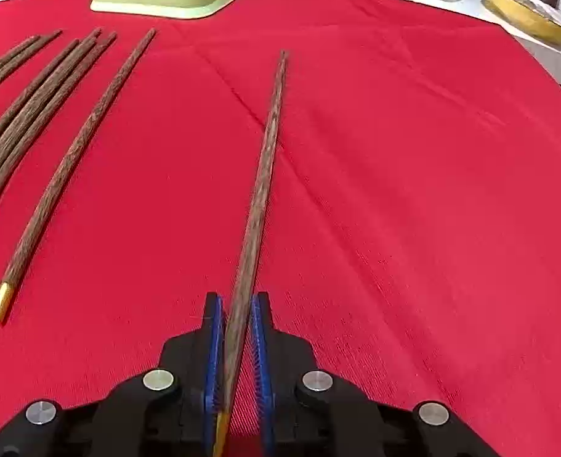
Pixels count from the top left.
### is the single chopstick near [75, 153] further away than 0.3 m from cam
No.

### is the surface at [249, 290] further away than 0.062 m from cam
Yes.

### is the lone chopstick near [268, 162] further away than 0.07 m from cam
Yes.

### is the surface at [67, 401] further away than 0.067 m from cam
Yes.

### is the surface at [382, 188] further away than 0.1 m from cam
Yes.

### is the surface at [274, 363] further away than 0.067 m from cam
Yes.

